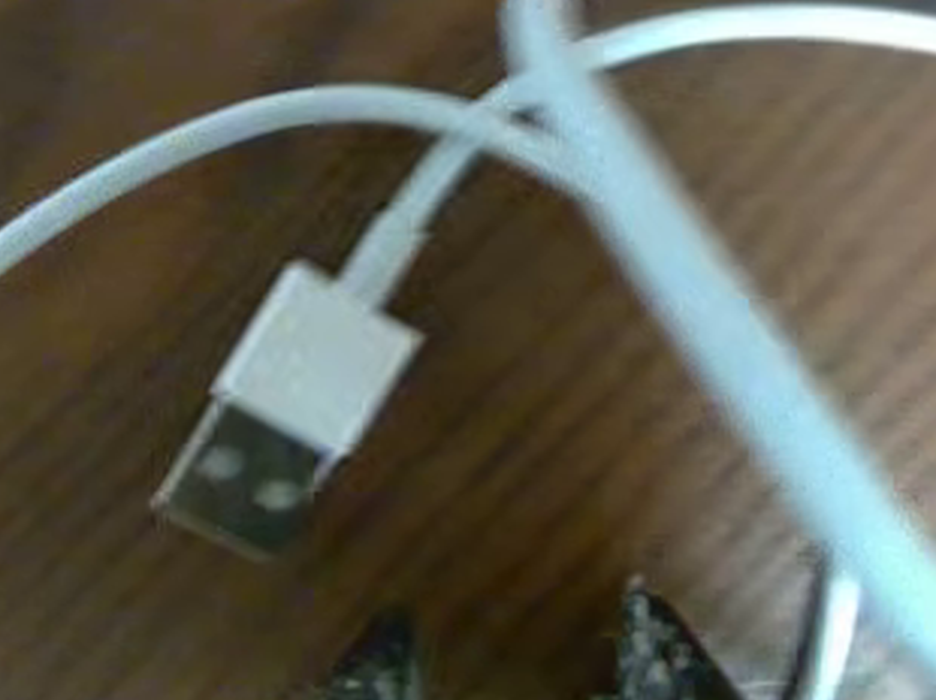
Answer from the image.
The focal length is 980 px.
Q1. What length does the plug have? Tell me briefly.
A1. Physically, the plug is about 27 mm in length.

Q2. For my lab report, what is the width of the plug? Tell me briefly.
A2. The plug measures 13 mm across.

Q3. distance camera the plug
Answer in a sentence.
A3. The distance between the camera and the plug comes out to 90 mm.

